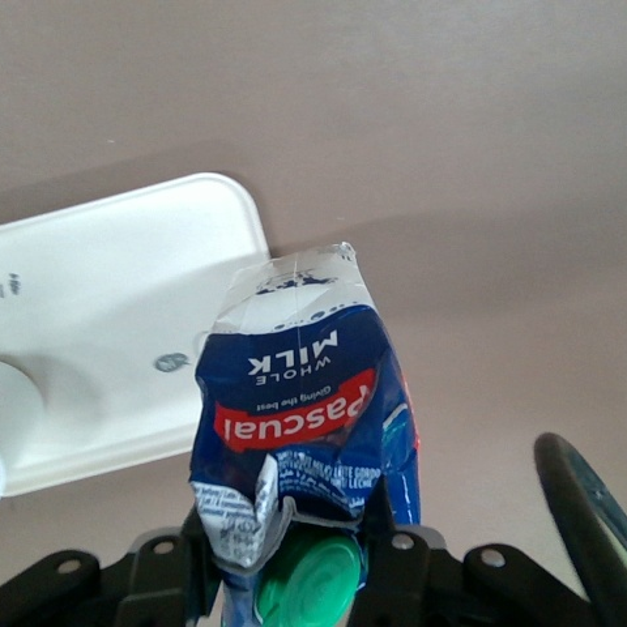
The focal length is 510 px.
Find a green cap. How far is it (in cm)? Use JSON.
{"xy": [312, 575], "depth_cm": 12.3}
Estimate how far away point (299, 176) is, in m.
0.378
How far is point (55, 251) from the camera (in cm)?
37.6
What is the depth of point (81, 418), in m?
0.428
